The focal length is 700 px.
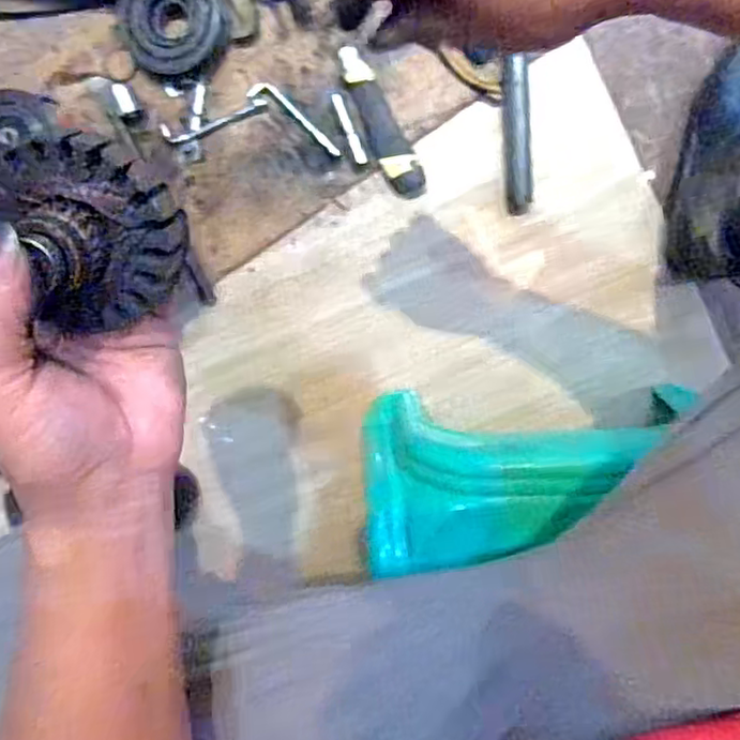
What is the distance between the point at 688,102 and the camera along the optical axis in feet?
2.316

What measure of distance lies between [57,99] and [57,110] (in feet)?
0.057

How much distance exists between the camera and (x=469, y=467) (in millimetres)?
589

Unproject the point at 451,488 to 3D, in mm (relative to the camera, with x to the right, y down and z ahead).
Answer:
(65, 95, 585)

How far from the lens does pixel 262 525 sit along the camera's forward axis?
2.611 ft

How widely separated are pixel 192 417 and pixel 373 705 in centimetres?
44.2

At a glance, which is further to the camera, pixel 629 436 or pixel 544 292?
pixel 544 292

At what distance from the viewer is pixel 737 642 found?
365 millimetres

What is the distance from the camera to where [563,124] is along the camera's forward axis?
70.2 cm

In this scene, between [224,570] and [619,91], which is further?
[224,570]

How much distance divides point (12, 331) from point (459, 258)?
56.1 cm

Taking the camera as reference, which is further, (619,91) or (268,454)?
(268,454)

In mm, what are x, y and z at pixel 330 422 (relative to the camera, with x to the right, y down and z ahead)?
(-46, 57, 797)

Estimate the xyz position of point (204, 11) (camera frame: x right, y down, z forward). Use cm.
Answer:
(-16.9, -36.4, 67.6)

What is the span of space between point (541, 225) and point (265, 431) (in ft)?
1.228

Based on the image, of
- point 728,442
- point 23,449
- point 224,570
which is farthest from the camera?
point 224,570

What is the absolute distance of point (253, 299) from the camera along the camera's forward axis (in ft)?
2.517

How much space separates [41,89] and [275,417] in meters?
0.453

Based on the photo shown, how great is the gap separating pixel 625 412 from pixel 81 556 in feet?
1.900

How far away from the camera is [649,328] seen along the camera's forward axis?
28.97 inches

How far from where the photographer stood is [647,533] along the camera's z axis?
398mm

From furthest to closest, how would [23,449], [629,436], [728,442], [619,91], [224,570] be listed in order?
[224,570]
[619,91]
[629,436]
[728,442]
[23,449]

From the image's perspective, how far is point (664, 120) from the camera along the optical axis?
712 millimetres
